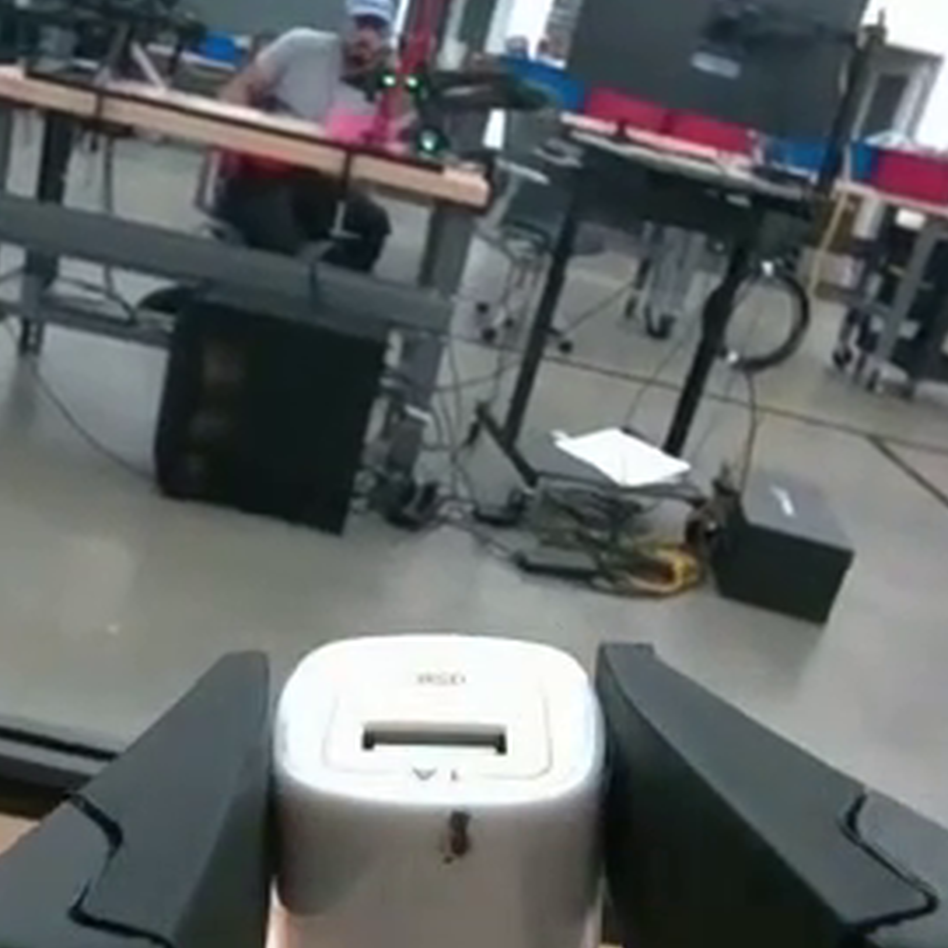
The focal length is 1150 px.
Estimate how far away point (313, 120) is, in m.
2.83
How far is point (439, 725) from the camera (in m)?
0.10
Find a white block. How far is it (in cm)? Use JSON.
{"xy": [432, 862], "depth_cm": 8.7}
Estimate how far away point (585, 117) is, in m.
3.11
